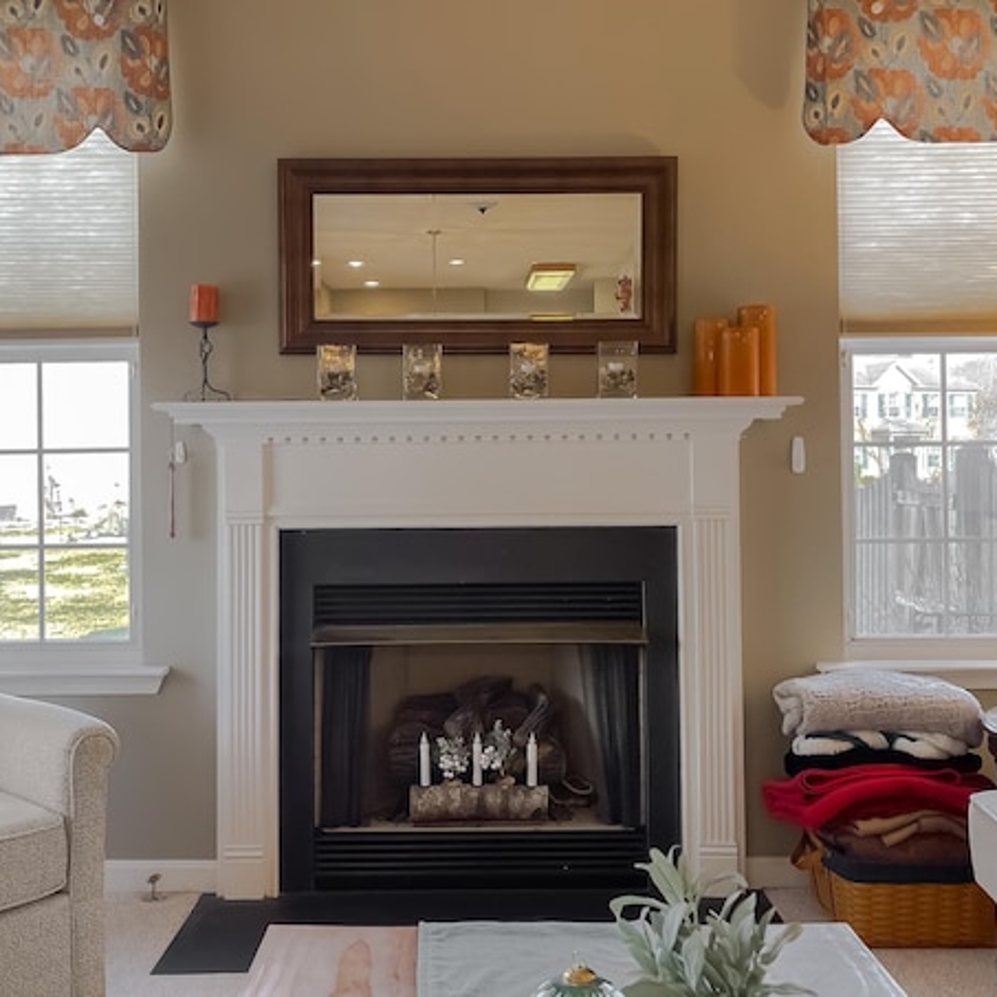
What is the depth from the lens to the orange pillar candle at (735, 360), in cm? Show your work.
Opposite edges: (738, 325), (738, 396)
Physical size across the line of sight ≈ 19.7 cm
Size in the image = 396 − 325 = 71 px
Focal length ≈ 1050 px
Depth = focal length × physical size ÷ size in the image = 1050 × 19.7 ÷ 71 = 291.3 cm
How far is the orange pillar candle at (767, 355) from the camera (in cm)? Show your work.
Opposite edges: (756, 304), (761, 395)
Physical size across the line of sight ≈ 25.7 cm
Size in the image = √((761 − 756)² + (395 − 304)²) = 91 px
Depth = focal length × physical size ÷ size in the image = 1050 × 25.7 ÷ 91 = 296.5 cm
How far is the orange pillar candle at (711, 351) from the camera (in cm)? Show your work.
Opposite edges: (711, 317), (708, 396)
Physical size across the line of sight ≈ 22.3 cm
Size in the image = √((711 − 708)² + (396 − 317)²) = 79 px
Depth = focal length × physical size ÷ size in the image = 1050 × 22.3 ÷ 79 = 296.4 cm
